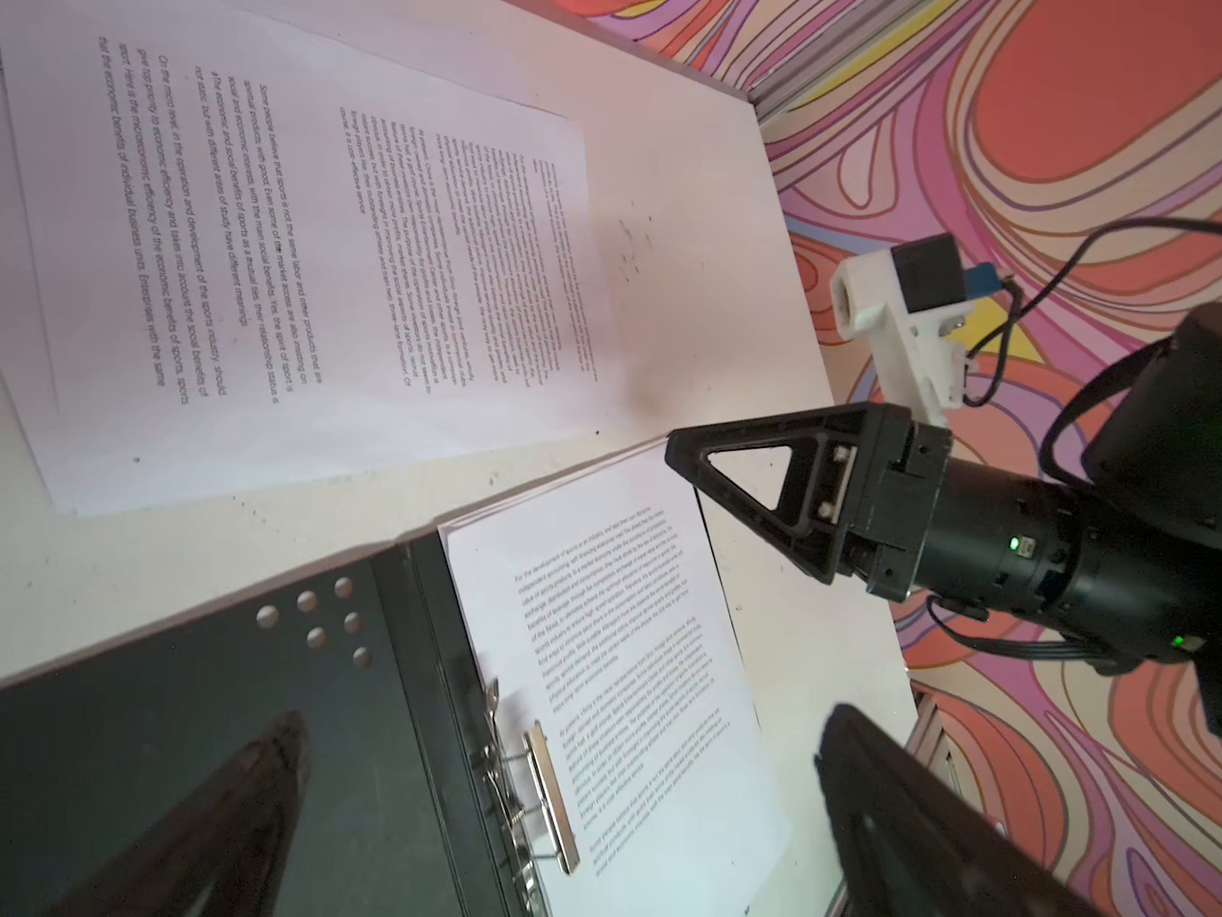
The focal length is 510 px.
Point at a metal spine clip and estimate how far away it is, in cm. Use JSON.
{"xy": [538, 756], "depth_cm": 27.2}
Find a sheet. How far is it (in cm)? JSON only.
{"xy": [583, 571], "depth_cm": 32.0}
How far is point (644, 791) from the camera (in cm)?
32.0
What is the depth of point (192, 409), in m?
0.207
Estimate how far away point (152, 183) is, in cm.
21.3
